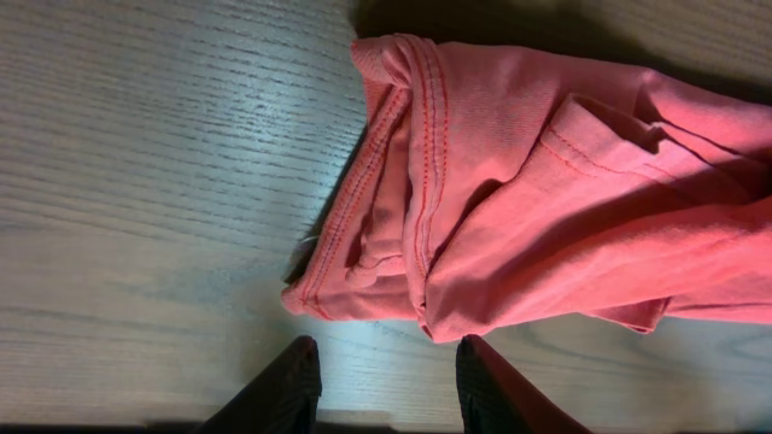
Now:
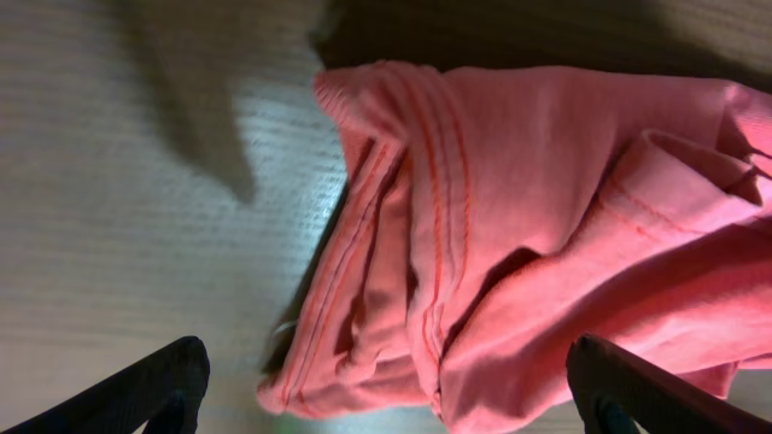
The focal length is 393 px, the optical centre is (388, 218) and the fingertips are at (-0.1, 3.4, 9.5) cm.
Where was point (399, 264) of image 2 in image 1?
[400, 188]
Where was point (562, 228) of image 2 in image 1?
[515, 160]
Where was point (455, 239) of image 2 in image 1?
[437, 152]
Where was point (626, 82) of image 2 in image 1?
[567, 61]
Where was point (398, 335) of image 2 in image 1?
[396, 248]
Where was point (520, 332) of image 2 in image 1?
[489, 252]
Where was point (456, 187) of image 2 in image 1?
[439, 114]
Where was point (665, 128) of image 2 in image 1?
[591, 95]
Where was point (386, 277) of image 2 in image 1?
[390, 198]
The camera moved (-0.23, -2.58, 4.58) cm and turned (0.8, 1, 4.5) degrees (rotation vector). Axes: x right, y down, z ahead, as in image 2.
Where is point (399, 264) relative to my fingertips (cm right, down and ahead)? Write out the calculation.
Match in image 1: (400, 188)
Lens distortion: small
Corrected for the turn = (400, 188) rotated by (-0.8, -1, -4.5) degrees = (391, 193)
Disparity in y = 193 - 264 = -71 px
Pixels from centre = 193 - 218 = -25 px
Depth = (focal length · move down - pixels from centre · move ahead) / disparity = (393 · (-2.58) - (-25) · 4.58) / (-71) = (-1013.94 - (-114.5)) / (-71) = -899.44 / (-71) = 12.7 cm
Right of the camera = (x - centre x) · depth / focal length = (399 - 388) · 12.7 / 393 = 0.4 cm
Down from the camera = (y - centre y) · depth / focal length = (264 - 218) · 12.7 / 393 = 1.5 cm
From the fingertips = (right, down, depth) - fingertips = (0.4, 1.5, 12.7) - (-0.1, 3.4, 9.5) = (0.5, -1.9, 3.2) cm
Between the fingers? no
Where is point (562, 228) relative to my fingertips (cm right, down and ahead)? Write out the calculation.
Match in image 1: (515, 160)
Lens distortion: small
Corrected for the turn = (515, 160) rotated by (-0.8, -1, -4.5) degrees = (503, 156)
Disparity in y = 156 - 228 = -72 px
Pixels from centre = 156 - 218 = -62 px
Depth = (focal length · move down - pixels from centre · move ahead) / disparity = (393 · (-2.58) - (-62) · 4.58) / (-72) = (-1013.94 - (-283.96)) / (-72) = -729.98 / (-72) = 10.1 cm
Right of the camera = (x - centre x) · depth / focal length = (562 - 388) · 10.1 / 393 = 4.5 cm
Down from the camera = (y - centre y) · depth / focal length = (228 - 218) · 10.1 / 393 = 0.3 cm
From the fingertips = (right, down, depth) - fingertips = (4.5, 0.3, 10.1) - (-0.1, 3.4, 9.5) = (4.6, -3.1, 0.6) cm
Between the fingers? no
